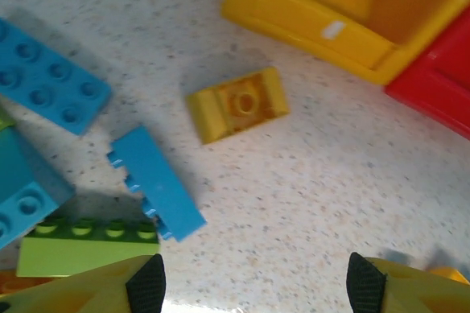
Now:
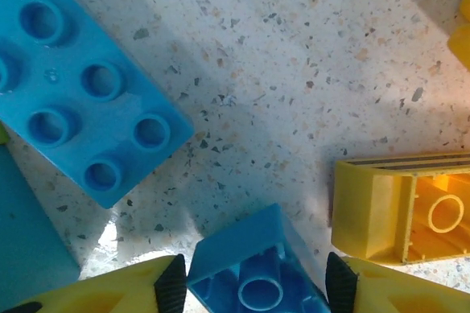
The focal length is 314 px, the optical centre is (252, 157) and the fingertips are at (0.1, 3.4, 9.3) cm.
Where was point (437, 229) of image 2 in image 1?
[245, 112]
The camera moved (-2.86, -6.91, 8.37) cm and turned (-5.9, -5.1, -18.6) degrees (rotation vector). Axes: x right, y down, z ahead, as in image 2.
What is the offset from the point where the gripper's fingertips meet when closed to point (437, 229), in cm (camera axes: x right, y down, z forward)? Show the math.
Match in image 1: (245, 112)
Lens distortion: small
Corrected for the turn = (245, 112) rotated by (5.9, 5.1, 18.6) degrees = (293, 83)
Disparity in y = 83 − 229 = -146 px
Pixels from centre = 83 − 157 = -74 px
Depth = (focal length × move down − pixels from centre × move ahead) / disparity = (314 × (-6.91) − (-74) × 8.37) / (-146) = (-2169.74 − (-619.38)) / (-146) = -1550.36 / (-146) = 10.6 cm
Right of the camera = (x − centre x) × depth / focal length = (437 − 252) × 10.6 / 314 = 6.2 cm
Down from the camera = (y − centre y) × depth / focal length = (229 − 157) × 10.6 / 314 = 2.4 cm
Offset = (right, down, depth) − fingertips = (6.2, 2.4, 10.6) − (0.1, 3.4, 9.3) = (6.1, -1.0, 1.3) cm
Between the fingers? no
